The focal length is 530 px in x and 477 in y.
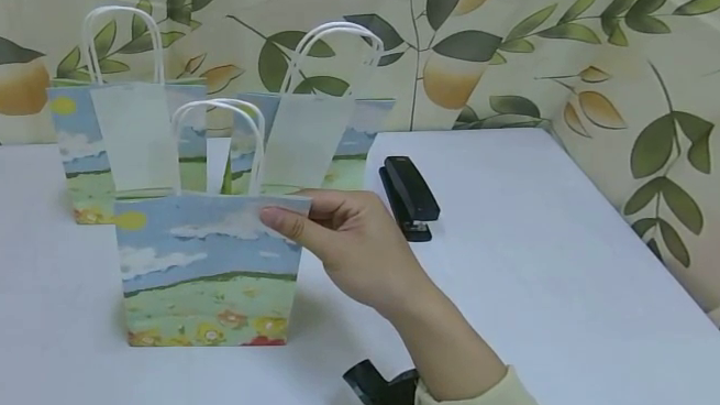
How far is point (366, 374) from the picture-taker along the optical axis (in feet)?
1.473

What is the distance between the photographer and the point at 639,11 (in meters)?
0.651

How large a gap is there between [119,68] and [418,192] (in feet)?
1.252

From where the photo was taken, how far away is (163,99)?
0.455 meters

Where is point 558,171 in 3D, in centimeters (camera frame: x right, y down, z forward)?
(25.0, -5.0, 79.1)

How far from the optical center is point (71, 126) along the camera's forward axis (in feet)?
1.496

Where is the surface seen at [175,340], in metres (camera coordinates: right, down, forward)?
(-0.170, 0.145, 0.488)

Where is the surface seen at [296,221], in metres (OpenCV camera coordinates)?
(-0.047, 0.016, 0.398)

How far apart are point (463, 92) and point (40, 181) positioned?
558 mm

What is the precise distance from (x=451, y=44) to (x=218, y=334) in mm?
454

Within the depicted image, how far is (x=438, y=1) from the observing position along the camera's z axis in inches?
24.06

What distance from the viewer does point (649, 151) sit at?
0.694 metres

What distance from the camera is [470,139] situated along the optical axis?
80.2cm

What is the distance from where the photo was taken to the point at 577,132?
786 mm

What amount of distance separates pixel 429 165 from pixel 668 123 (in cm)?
24.8

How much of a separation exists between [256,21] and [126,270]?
33.5 centimetres

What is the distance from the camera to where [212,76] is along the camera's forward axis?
0.610 meters
